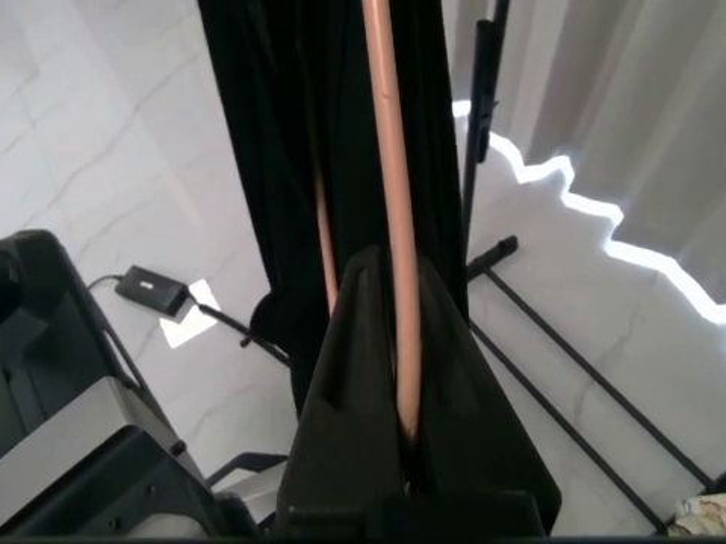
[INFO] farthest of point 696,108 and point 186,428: Point 186,428.
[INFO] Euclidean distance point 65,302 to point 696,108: 1.176 metres.
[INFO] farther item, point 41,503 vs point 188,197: Point 188,197.
